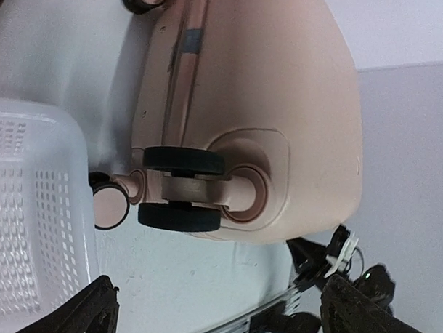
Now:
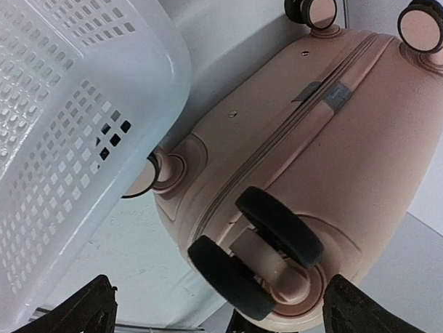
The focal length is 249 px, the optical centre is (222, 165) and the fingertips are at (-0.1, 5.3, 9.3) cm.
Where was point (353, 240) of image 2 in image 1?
[258, 127]
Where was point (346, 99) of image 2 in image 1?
[200, 37]
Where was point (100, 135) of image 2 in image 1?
[66, 195]
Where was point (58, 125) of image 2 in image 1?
[45, 212]
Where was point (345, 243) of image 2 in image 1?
[253, 133]
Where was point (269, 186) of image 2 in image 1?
[181, 139]
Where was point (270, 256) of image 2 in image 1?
[185, 183]
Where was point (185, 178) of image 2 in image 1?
[145, 180]
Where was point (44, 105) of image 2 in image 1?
[25, 207]
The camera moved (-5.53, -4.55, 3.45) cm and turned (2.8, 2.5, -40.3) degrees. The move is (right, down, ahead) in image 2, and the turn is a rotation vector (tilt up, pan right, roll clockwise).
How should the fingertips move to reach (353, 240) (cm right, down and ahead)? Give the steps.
Match in image 1: (258, 127)
Lens distortion: too large to triangulate
Estimated depth ≈ 13.0 cm
Right of the camera ≈ 7.8 cm
Down from the camera ≈ 4.5 cm
Offset = (right, down, depth) - fingertips = (7.8, 4.5, 13.0) - (-0.1, 5.3, 9.3) = (7.9, -0.8, 3.7) cm
Between the fingers? no
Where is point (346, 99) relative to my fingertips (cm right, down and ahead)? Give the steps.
Match in image 1: (200, 37)
Lens distortion: too large to triangulate
Estimated depth ≈ 18.5 cm
Right of the camera ≈ 10.4 cm
Down from the camera ≈ -5.5 cm
Offset = (right, down, depth) - fingertips = (10.4, -5.5, 18.5) - (-0.1, 5.3, 9.3) = (10.5, -10.8, 9.2) cm
Between the fingers? no
